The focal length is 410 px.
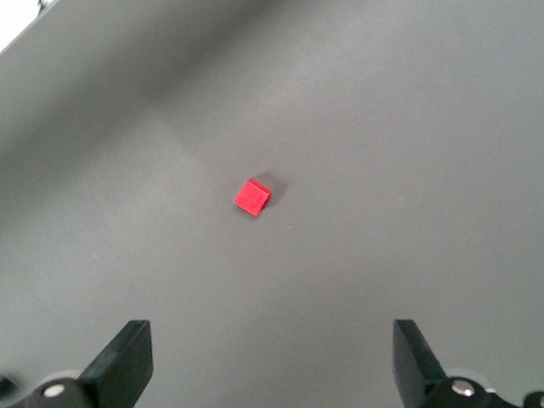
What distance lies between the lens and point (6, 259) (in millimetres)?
644

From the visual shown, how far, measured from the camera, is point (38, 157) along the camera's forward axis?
612 mm

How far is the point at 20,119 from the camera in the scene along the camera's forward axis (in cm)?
60.5

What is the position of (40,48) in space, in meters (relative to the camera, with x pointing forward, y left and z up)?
(0.585, 0.326, 0.220)

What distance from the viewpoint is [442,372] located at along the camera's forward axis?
0.114m

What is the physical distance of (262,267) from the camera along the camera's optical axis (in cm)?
61.0

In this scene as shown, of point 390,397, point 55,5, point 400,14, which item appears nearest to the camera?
point 400,14

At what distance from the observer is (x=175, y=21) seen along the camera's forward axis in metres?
0.563

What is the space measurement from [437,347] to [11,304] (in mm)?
652

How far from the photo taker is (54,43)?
58.2 cm

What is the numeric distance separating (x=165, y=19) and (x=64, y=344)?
513 mm

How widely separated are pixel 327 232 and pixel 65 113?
0.413m

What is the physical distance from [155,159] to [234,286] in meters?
0.217

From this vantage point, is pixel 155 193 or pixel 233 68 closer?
pixel 233 68

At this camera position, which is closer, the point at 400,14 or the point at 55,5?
the point at 400,14

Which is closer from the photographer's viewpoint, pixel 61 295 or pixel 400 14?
pixel 400 14

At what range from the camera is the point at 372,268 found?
596 millimetres

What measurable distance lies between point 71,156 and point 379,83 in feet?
1.480

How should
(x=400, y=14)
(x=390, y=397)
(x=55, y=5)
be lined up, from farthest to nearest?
(x=390, y=397) > (x=55, y=5) > (x=400, y=14)

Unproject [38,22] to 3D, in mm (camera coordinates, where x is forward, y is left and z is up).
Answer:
(579, 326, 254)

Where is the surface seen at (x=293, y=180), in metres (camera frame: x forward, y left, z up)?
(0.585, -0.031, 0.034)

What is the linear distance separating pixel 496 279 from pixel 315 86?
0.379 metres

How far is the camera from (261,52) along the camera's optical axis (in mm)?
560
